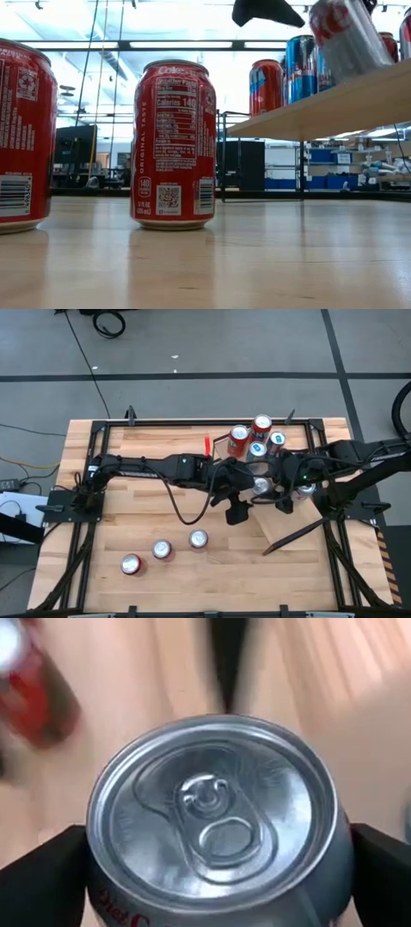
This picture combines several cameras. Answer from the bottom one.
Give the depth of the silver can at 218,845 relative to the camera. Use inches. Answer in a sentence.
From the viewpoint of this photo, the silver can at 218,845 is 3.5 inches away.
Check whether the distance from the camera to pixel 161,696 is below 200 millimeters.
no
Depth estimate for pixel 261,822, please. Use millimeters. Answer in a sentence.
Pixel 261,822 sits 92 millimeters from the camera.
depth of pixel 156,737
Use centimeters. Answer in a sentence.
The z-distance from the camera to pixel 156,737 is 10.8 centimeters.
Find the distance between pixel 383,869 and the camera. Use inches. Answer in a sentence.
From the lens, pixel 383,869 is about 3.6 inches away.
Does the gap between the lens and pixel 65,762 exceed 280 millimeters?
yes
